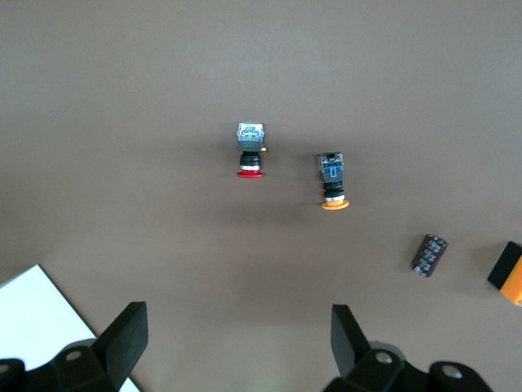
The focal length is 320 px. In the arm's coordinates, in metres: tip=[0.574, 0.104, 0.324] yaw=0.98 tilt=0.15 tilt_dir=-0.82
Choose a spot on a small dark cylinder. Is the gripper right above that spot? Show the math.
Small dark cylinder: pixel (429, 256)
Spot straight below the gripper: (261, 180)
Error right in the picture ~ 0.260 m
Error up in the picture ~ -0.117 m
Picture right, in the arm's axes = (cos(yaw), sin(yaw)) = (cos(0.98), sin(0.98)) = (0.557, 0.830)
Picture up, in the arm's axes = (-sin(yaw), cos(yaw)) = (-0.830, 0.557)
Move = error right * picture right + error up * picture up = 0.260 * (0.557, 0.830) + (-0.117) * (-0.830, 0.557) = (0.242, 0.151) m
Target = tip + move = (0.574, 0.104) + (0.242, 0.151) = (0.816, 0.255) m
Distance to move = sqrt(0.242**2 + 0.151**2) = 0.285 m
Lined up (within 0.02 m)? 0.285 >= 0.02, so no
